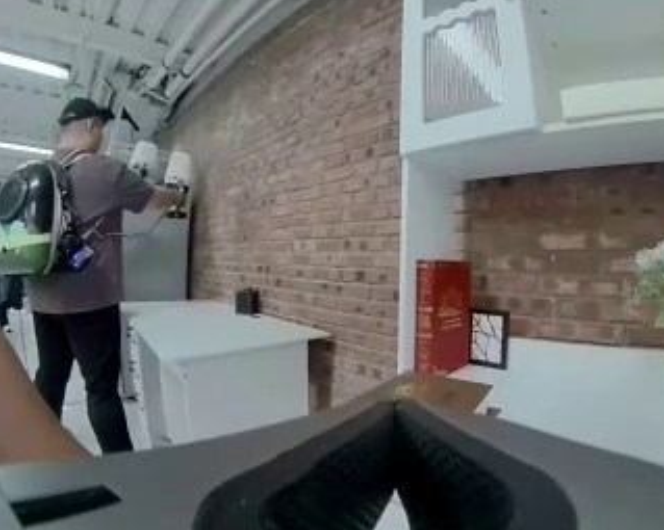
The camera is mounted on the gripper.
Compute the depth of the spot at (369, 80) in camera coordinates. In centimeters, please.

about 117.1 cm

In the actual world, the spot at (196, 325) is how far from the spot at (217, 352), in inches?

about 17.7 in

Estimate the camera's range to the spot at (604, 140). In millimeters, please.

about 423 mm

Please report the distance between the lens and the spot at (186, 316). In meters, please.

about 1.575 m

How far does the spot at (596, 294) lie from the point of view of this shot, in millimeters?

about 603 mm

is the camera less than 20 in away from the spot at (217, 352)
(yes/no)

no

